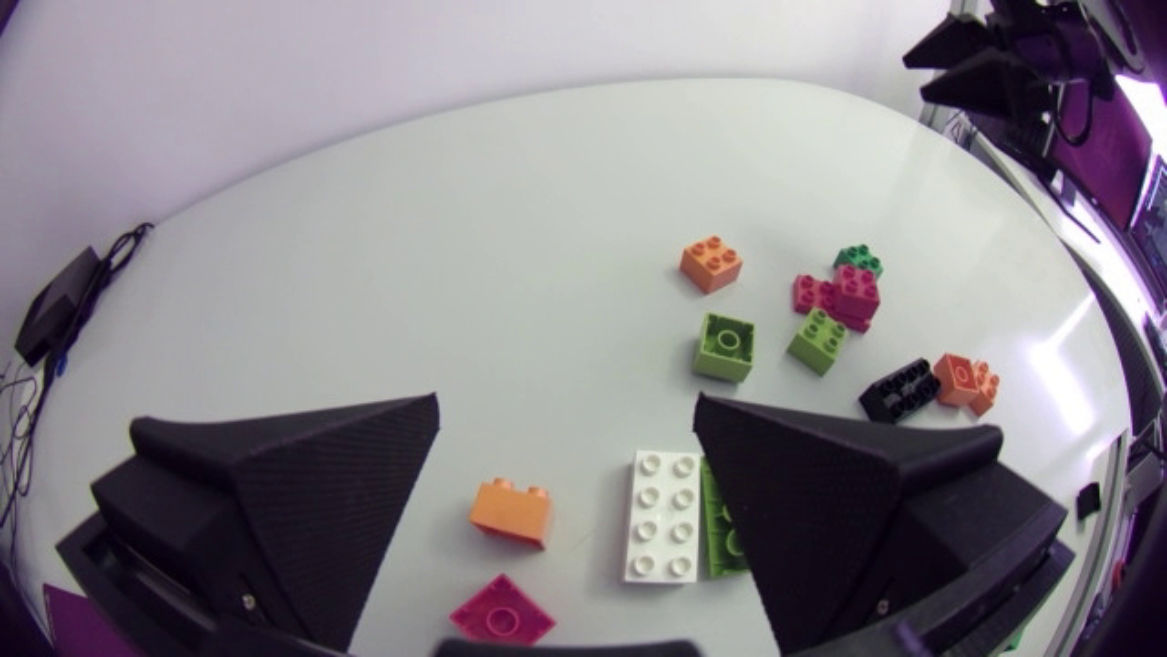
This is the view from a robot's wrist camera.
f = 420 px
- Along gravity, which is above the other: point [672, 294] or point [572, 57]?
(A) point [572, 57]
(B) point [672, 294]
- (A) point [572, 57]
